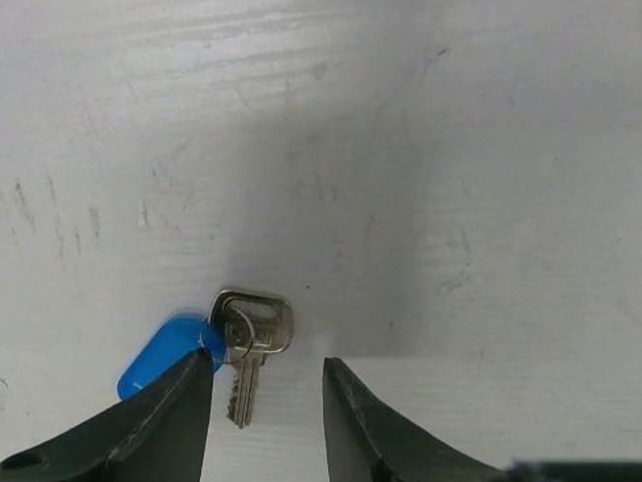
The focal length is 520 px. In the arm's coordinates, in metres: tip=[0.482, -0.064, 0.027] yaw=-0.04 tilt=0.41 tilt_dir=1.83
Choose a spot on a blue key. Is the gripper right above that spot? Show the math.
Blue key: pixel (185, 333)
Going straight down, the gripper lands at: (271, 343)
Error right in the picture ≈ -0.025 m
Error up in the picture ≈ 0.004 m
Picture right, in the arm's axes = (cos(yaw), sin(yaw)) = (cos(-0.04), sin(-0.04)) = (0.999, -0.040)
Picture up, in the arm's axes = (-sin(yaw), cos(yaw)) = (0.040, 0.999)
Move = error right * picture right + error up * picture up = -0.025 * (0.999, -0.040) + 0.004 * (0.040, 0.999) = (-0.025, 0.005) m
Goal = tip + move = (0.482, -0.064) + (-0.025, 0.005) = (0.457, -0.059) m
Length of the move = sqrt((-0.025)^2 + 0.005^2) = 0.025 m
Lined up (within 0.02 m)? 0.025 >= 0.02, so no
